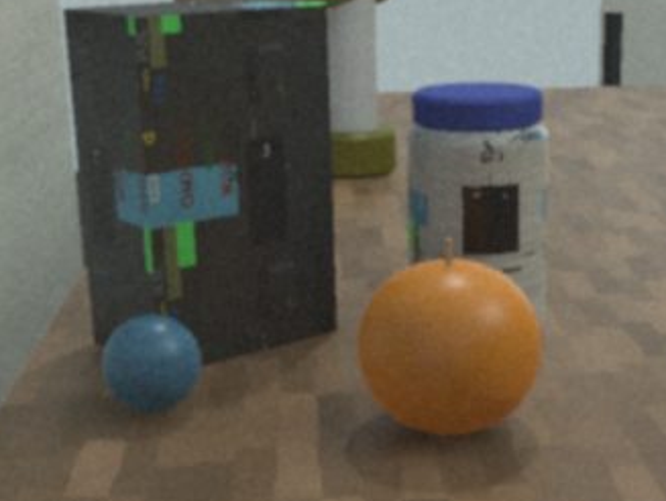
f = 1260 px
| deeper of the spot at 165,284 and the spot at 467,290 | The spot at 165,284 |
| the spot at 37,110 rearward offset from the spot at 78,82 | 71.3 centimeters |
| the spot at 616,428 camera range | 48.9 centimeters |
